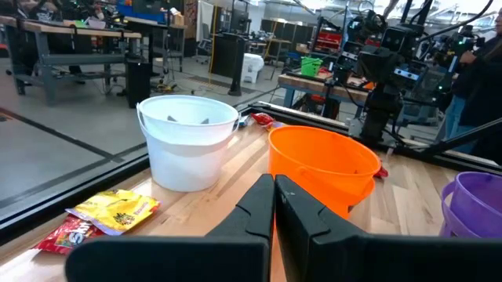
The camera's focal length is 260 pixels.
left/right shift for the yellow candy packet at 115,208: left 17.9 centimeters
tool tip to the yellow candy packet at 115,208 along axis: 16.7 centimeters
